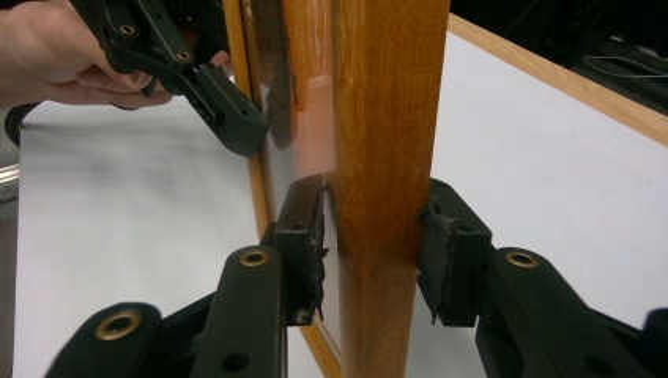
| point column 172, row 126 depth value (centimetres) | 32.4 |
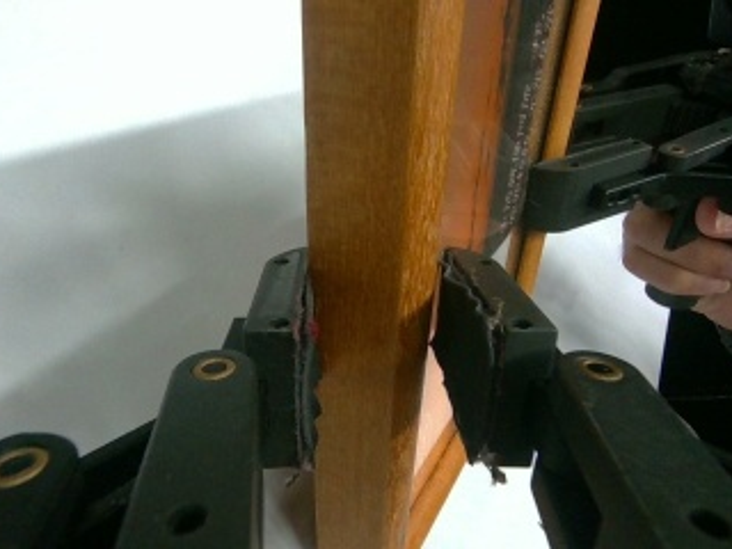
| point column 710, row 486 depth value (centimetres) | 5.3 |
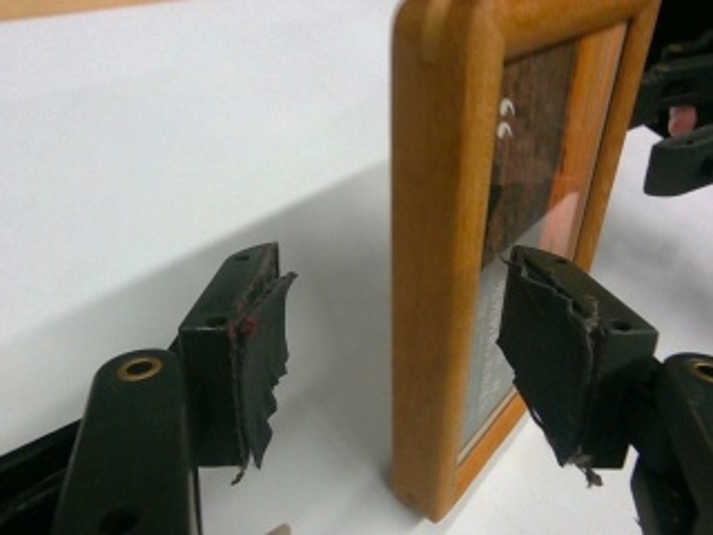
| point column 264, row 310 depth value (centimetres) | 8.5 |
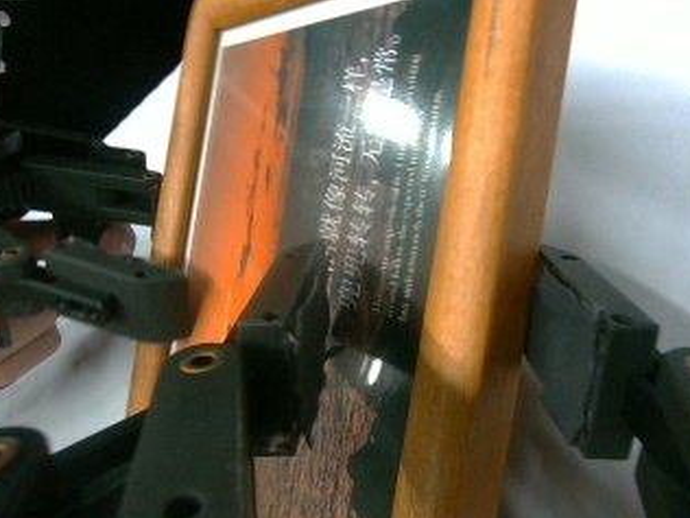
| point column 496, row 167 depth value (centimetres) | 7.3 |
